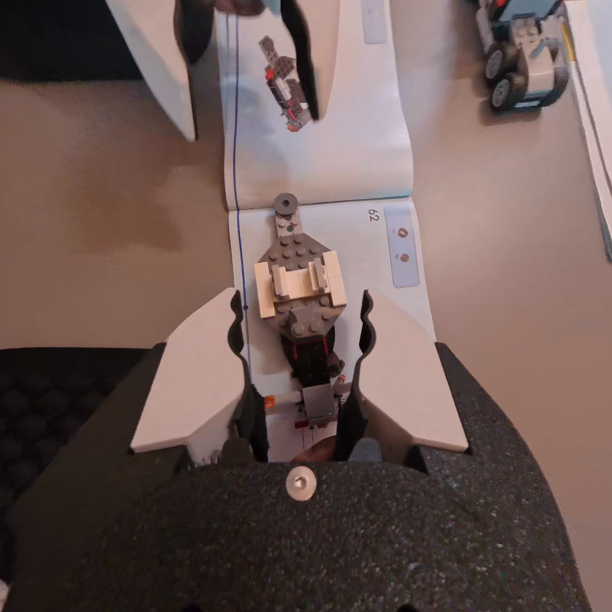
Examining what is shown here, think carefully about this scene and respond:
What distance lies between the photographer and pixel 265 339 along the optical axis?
0.541 feet

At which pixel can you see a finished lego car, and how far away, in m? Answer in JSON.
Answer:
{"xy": [520, 62], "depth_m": 0.174}

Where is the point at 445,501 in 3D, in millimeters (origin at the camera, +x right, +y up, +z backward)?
(26, -36, -48)

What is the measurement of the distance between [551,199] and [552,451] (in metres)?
0.164

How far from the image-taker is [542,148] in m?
0.183

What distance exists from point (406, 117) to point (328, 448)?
0.234 metres

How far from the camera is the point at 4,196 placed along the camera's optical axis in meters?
0.182

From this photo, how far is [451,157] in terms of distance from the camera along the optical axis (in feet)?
0.602

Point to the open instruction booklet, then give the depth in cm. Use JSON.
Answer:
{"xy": [371, 258], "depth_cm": 17.2}

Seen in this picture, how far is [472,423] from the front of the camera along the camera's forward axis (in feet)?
0.215

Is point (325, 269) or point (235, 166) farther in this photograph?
point (235, 166)

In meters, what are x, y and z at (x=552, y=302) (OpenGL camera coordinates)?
(0.159, 0.003, -0.166)

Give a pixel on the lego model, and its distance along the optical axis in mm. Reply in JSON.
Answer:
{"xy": [298, 251], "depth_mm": 150}

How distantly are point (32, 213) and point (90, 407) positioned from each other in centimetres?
14.7

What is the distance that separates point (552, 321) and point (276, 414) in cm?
18.5

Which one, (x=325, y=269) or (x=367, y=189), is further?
(x=367, y=189)

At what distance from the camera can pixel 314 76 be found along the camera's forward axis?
11.8 cm

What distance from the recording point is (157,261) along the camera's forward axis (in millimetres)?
174

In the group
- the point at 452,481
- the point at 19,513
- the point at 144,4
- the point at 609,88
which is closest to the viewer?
the point at 452,481

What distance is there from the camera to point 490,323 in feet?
0.541
